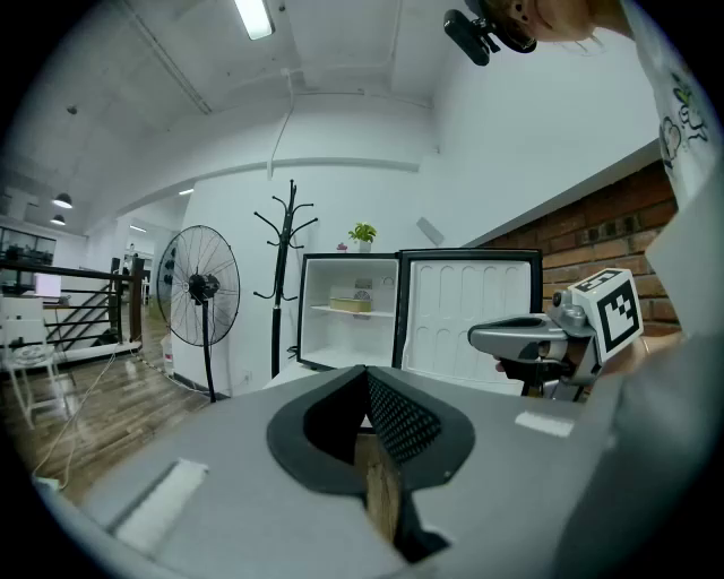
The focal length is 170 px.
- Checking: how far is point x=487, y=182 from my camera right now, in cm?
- 66.2 cm
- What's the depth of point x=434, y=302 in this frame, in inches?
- 18.3 in
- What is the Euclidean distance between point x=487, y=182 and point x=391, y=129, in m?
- 1.082 m
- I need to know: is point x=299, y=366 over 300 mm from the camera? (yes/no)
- yes
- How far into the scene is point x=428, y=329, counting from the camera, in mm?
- 467 mm
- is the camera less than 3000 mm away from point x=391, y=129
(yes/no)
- yes
